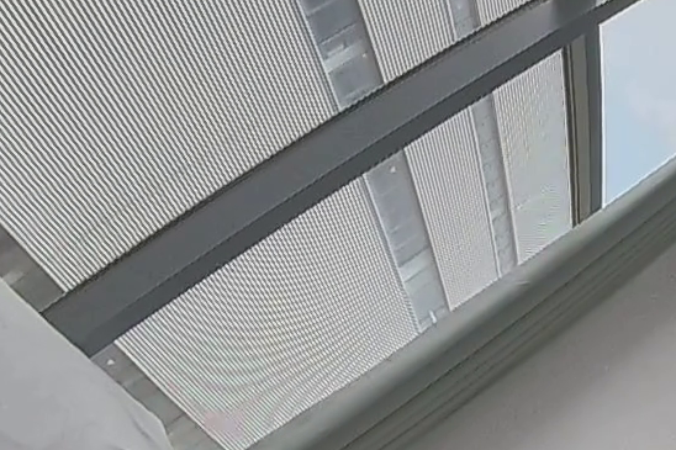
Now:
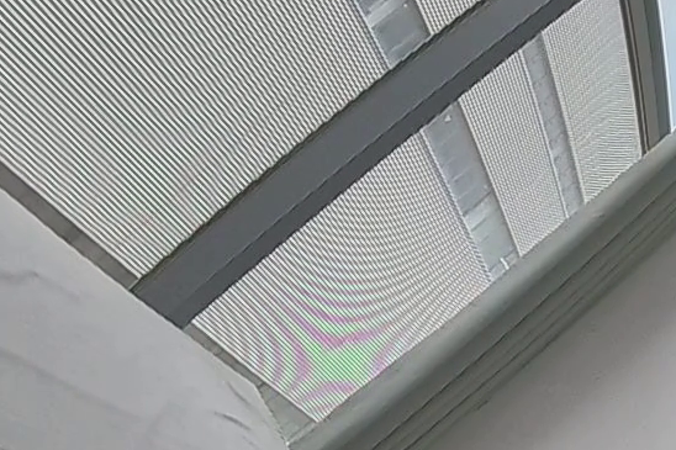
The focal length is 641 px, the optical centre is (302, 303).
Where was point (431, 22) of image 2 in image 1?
[386, 72]
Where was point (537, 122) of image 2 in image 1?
[479, 181]
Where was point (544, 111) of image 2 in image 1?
[487, 171]
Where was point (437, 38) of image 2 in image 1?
[388, 88]
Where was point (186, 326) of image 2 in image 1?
[96, 354]
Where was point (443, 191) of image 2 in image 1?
[380, 240]
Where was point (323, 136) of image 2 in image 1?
[254, 178]
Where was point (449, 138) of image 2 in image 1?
[392, 188]
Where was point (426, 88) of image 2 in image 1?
[371, 135]
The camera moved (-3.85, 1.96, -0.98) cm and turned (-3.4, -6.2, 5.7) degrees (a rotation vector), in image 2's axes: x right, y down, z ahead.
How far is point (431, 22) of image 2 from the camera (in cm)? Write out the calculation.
Match in image 1: (386, 72)
Lens distortion: too large to triangulate
Depth ≈ 151.8 cm
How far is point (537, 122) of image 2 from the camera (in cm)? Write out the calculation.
Match in image 1: (479, 181)
Lens distortion: too large to triangulate
Depth ≈ 176.3 cm
